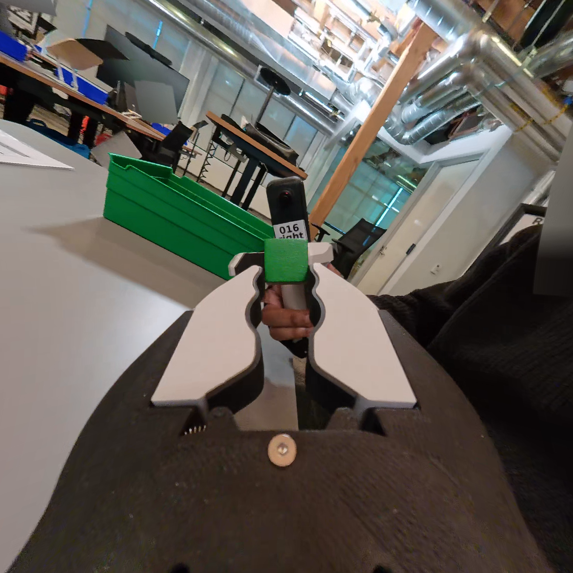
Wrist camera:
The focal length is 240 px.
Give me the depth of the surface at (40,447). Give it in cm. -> 13.4 cm.
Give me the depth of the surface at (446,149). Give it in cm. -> 343.7 cm.
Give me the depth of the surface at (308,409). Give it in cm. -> 29.4 cm.
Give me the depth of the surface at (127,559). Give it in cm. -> 3.7 cm.
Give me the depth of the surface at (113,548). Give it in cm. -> 3.8 cm.
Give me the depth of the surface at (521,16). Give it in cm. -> 221.1 cm.
